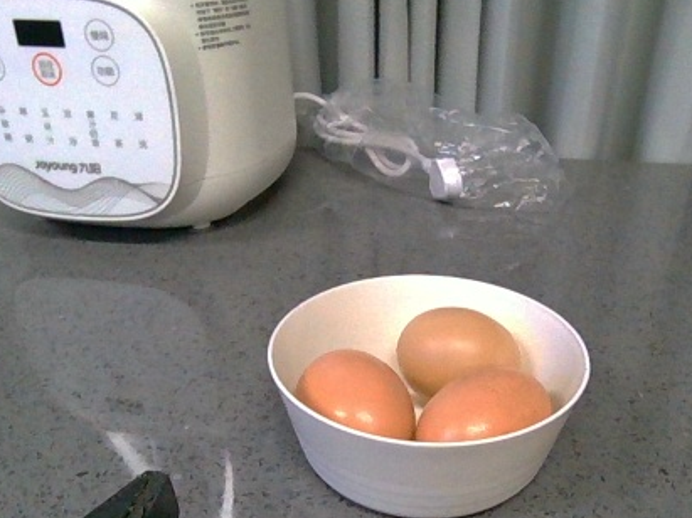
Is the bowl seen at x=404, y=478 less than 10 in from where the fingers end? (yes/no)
Yes
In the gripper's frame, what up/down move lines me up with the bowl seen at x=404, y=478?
Down: 3.0 in
